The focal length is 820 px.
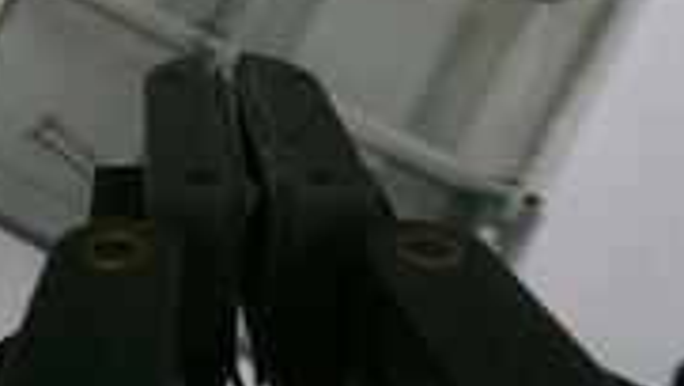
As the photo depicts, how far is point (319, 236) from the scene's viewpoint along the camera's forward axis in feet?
0.27

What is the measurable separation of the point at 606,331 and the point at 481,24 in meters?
0.07

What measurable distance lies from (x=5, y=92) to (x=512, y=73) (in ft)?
0.39

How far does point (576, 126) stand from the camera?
202 millimetres

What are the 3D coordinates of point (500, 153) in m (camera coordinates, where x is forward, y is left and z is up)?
(0.200, -0.035, 0.010)

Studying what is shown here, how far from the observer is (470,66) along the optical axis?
198 millimetres

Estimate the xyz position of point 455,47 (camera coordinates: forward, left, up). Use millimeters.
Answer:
(197, -25, 34)

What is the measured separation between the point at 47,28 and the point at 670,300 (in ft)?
0.52

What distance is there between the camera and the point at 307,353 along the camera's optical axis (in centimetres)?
8.3

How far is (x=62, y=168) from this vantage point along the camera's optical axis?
0.612ft

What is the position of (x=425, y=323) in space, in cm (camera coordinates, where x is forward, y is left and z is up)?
(6.8, -0.6, -1.0)

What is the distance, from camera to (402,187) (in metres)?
0.19

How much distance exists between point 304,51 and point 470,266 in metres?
0.12

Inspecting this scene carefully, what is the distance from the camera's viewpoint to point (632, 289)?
0.21 metres

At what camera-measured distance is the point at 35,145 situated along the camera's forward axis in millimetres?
185

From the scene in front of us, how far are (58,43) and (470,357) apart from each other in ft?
0.49

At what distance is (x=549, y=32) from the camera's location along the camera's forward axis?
200 millimetres
